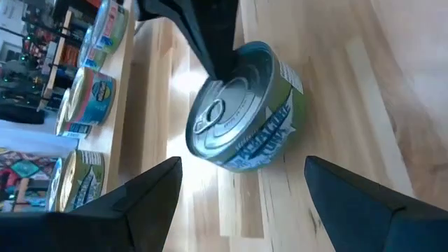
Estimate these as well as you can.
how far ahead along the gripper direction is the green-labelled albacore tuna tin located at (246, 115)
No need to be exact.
1 in or so.
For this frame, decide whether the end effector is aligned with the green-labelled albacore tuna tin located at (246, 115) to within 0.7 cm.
no
